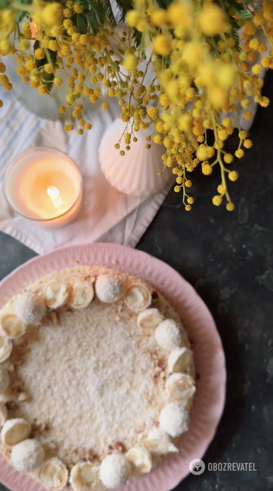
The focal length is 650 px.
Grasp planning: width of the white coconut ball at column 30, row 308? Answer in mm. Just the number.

28

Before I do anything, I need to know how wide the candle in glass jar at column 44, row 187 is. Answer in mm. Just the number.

75

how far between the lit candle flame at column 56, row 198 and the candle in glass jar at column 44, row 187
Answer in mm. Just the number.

19

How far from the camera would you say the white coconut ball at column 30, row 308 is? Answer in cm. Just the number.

52.7

